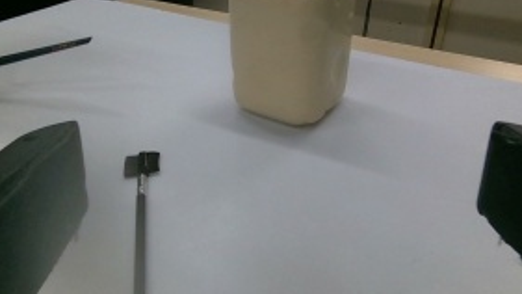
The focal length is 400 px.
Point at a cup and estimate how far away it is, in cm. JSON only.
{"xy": [290, 0], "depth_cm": 27.8}
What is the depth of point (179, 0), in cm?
150.4
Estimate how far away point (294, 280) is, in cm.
20.9
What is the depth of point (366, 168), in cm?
28.7
